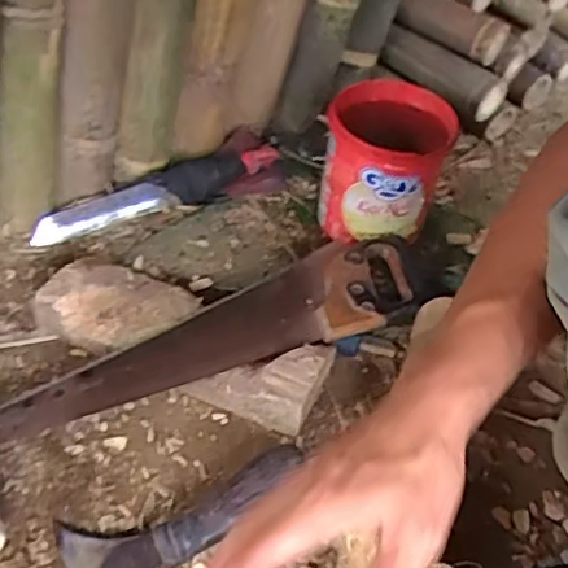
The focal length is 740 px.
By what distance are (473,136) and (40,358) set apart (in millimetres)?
665

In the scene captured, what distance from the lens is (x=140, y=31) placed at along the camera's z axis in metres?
0.794

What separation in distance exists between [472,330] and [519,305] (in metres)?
0.032

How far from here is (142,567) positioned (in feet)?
1.948

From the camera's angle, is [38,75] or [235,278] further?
[235,278]

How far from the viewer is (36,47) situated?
72.4cm

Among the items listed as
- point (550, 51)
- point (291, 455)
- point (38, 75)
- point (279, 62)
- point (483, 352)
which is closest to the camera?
point (483, 352)

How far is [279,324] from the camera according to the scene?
74.9 cm

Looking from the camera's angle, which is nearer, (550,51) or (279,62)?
(279,62)

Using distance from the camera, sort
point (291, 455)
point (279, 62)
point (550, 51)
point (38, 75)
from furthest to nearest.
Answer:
point (550, 51), point (279, 62), point (38, 75), point (291, 455)

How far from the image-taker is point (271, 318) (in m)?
0.757

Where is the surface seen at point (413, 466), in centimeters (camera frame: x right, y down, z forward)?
(6.3, 8.9, 35.8)

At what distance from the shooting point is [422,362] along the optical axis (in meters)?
0.393

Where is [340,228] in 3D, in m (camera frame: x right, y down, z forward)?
(0.067, -0.066, 0.879)

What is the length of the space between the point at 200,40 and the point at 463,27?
1.244 ft

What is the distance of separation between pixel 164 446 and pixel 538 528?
0.347m

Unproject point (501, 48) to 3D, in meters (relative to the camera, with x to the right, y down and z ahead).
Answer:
(0.289, -0.314, 0.988)

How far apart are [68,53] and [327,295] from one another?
14.37 inches

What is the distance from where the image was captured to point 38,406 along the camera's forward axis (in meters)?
0.646

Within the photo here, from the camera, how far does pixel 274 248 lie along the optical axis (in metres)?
0.867

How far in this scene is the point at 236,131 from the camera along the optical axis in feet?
3.279

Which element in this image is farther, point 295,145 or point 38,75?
point 295,145

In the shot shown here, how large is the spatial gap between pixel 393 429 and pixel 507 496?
358 mm
